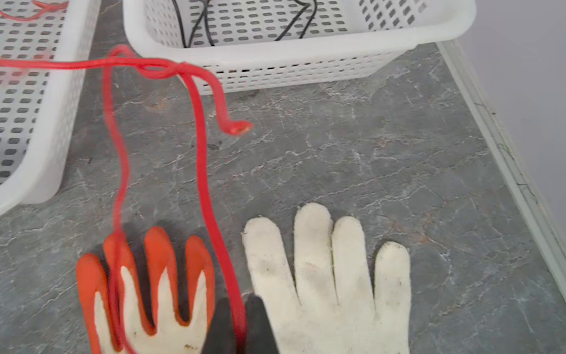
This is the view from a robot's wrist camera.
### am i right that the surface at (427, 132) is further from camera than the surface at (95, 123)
Yep

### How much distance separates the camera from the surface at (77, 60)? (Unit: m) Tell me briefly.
About 0.196 m from the camera.

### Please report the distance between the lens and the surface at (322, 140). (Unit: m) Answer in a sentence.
It's 0.323 m away.

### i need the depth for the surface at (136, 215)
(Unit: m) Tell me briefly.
Approximately 0.271 m.

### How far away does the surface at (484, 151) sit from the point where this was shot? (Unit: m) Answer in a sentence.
It's about 0.349 m away.

